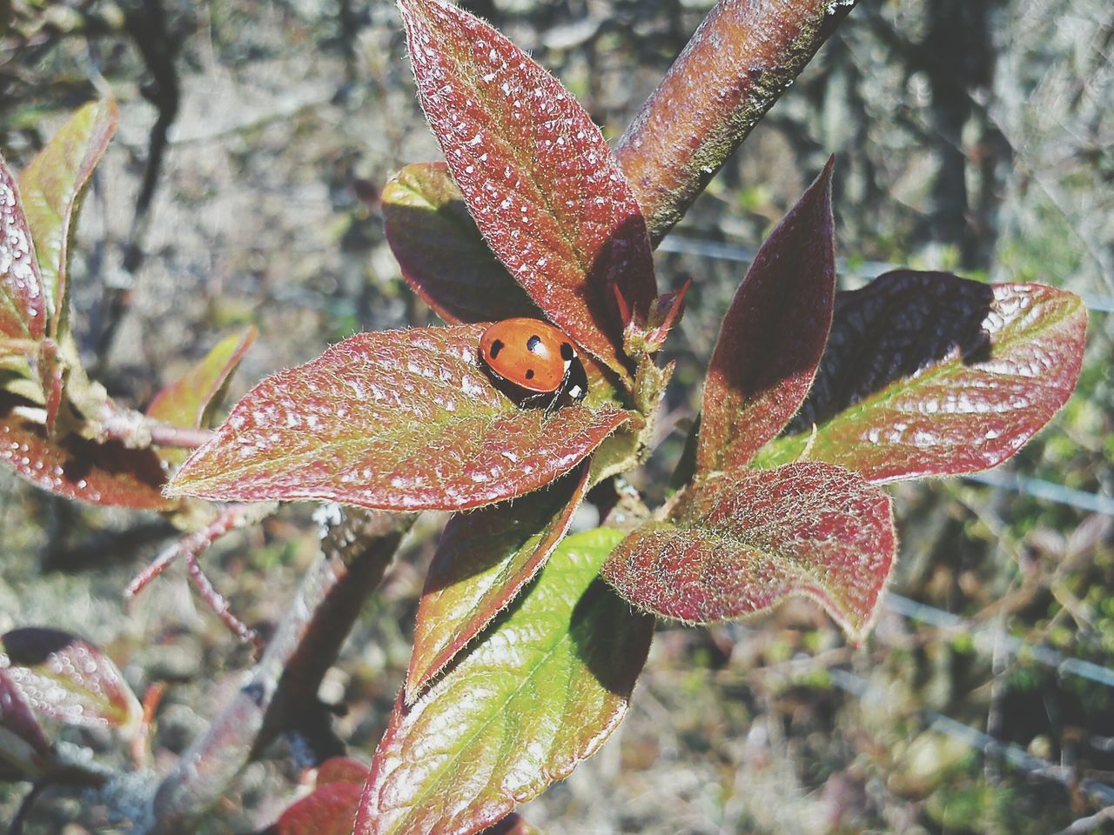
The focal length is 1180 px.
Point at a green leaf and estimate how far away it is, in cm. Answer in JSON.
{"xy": [391, 432], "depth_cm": 7.5}
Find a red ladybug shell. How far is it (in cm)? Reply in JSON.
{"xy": [530, 355], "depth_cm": 8.2}
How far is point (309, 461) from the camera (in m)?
0.069
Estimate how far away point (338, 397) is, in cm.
7.4
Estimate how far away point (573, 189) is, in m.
0.083
